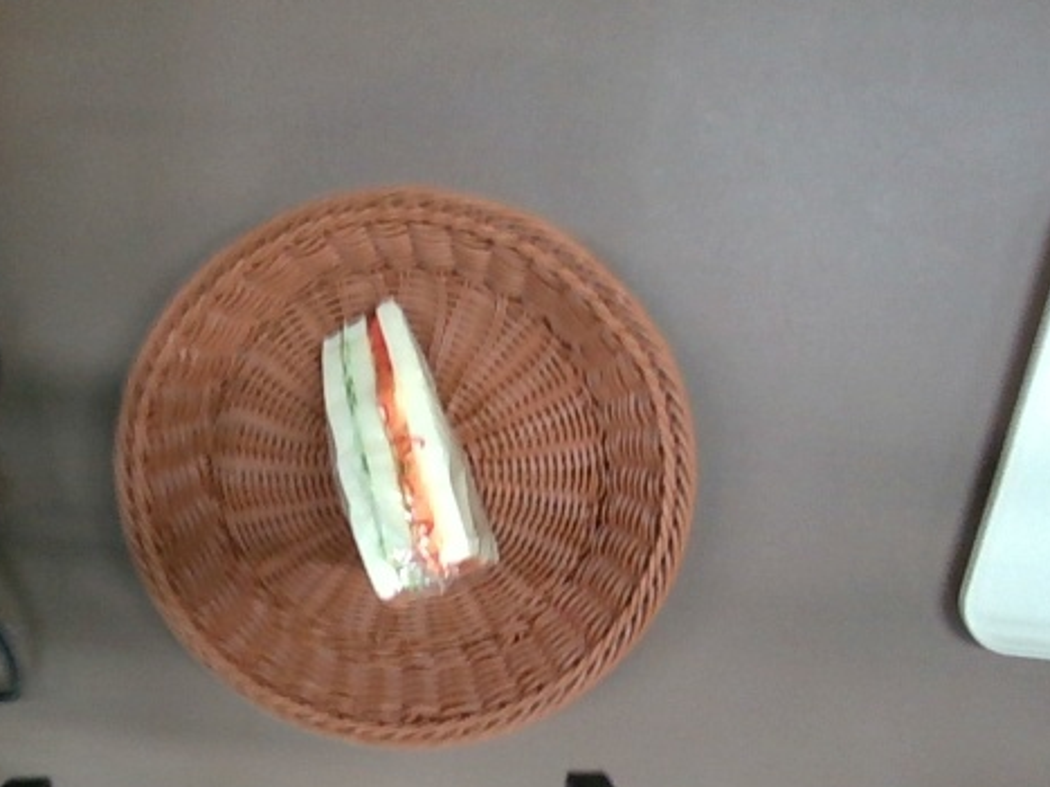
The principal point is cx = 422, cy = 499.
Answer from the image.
<question>Estimate where the sandwich is relative to the camera in 3D, returning x, y, z in millimeters with axes x right, y down, z forward.</question>
<answer>-9, -22, 396</answer>
